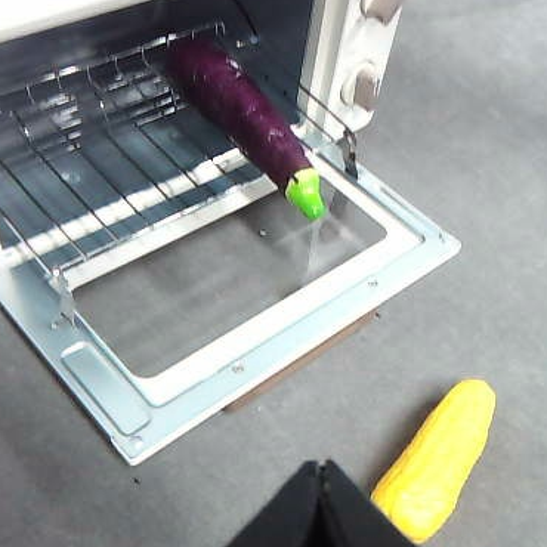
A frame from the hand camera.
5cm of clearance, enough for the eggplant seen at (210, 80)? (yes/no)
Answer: Yes
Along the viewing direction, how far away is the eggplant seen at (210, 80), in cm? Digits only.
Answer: 48.1
